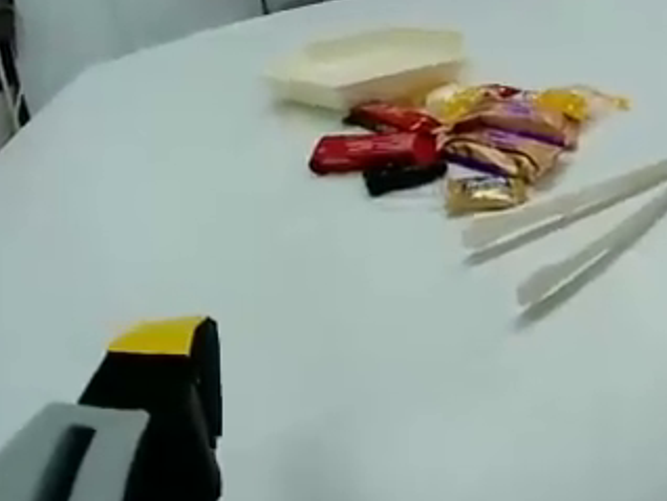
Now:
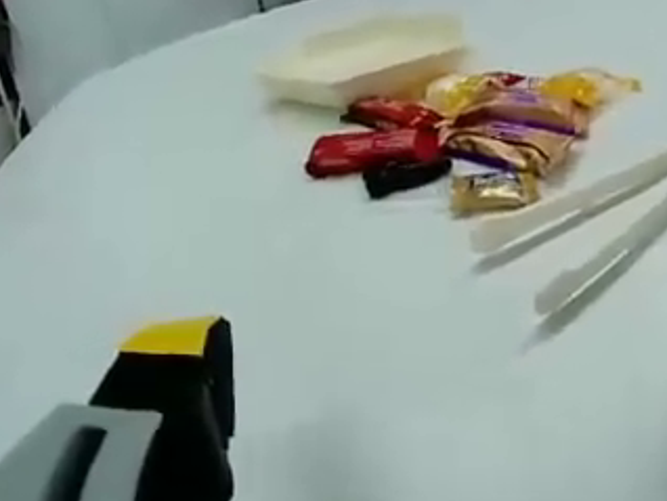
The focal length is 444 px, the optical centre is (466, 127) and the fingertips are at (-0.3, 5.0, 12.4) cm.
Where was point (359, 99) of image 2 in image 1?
[362, 103]
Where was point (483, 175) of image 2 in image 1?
[475, 178]
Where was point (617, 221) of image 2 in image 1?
[598, 225]
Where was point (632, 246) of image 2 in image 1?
[610, 248]
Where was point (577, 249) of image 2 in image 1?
[559, 249]
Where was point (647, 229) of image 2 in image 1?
[624, 234]
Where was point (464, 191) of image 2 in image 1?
[457, 193]
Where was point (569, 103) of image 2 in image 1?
[560, 116]
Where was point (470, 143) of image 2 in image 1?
[466, 149]
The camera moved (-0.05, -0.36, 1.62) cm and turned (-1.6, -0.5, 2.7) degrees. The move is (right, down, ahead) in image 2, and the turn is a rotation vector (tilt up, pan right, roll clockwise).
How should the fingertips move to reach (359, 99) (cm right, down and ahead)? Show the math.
Same point in image 1: (362, 103)
Lens distortion: small
With the camera's turn undone = (362, 103) rotated by (1.6, 0.5, -2.7) degrees = (365, 95)
Shift in x = 365 − 359 = 6 px, too small to triangulate
Depth by eye ≈ 33.5 cm
Right of the camera ≈ -8.2 cm
Down from the camera ≈ -2.2 cm
Offset = (right, down, depth) − fingertips = (-8.2, -2.2, 33.5) − (-0.3, 5.0, 12.4) = (-7.9, -7.2, 21.1) cm
Between the fingers? no
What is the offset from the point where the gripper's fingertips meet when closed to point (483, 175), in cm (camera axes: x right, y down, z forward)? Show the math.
Same point in image 1: (475, 178)
Lens distortion: small
With the camera's turn undone = (475, 178) rotated by (1.6, 0.5, -2.7) degrees = (481, 165)
Shift in y = 165 − 175 = -10 px
Pixels from centre = 165 − 127 = 38 px
Depth = (focal length × move down − pixels from centre × move ahead) / shift = (444 × (-0.36) − 38 × 1.62) / (-10) = (-159.84 − 61.56) / (-10) = -221.4 / (-10) = 22.1 cm
Right of the camera = (x − centre x) × depth / focal length = (483 − 466) × 22.1 / 444 = 0.8 cm
Down from the camera = (y − centre y) × depth / focal length = (175 − 127) × 22.1 / 444 = 2.4 cm
Offset = (right, down, depth) − fingertips = (0.8, 2.4, 22.1) − (-0.3, 5.0, 12.4) = (1.1, -2.6, 9.7) cm
Between the fingers? no
